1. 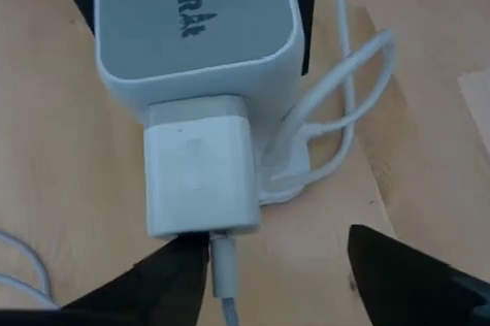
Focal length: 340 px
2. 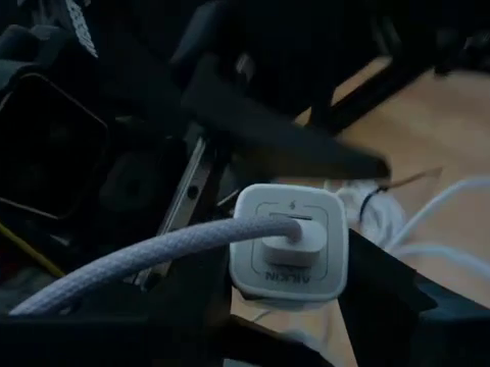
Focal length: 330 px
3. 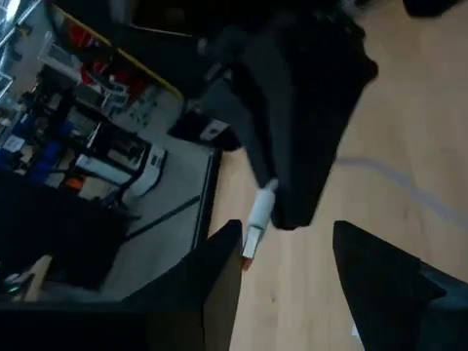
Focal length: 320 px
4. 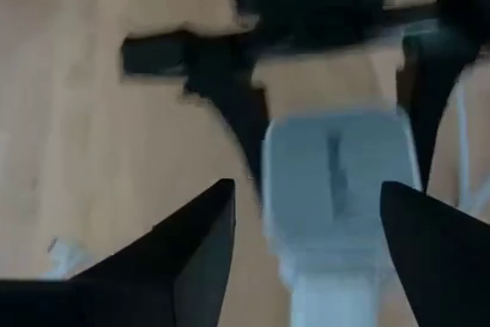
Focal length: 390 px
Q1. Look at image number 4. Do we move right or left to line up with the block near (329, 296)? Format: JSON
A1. {"result": "right"}

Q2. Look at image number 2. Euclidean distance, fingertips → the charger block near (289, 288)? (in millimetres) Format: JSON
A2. {"result_mm": 29}

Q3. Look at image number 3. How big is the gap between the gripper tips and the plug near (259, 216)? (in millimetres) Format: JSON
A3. {"result_mm": 12}

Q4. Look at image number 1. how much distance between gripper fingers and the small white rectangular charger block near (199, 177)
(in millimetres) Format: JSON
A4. {"result_mm": 36}

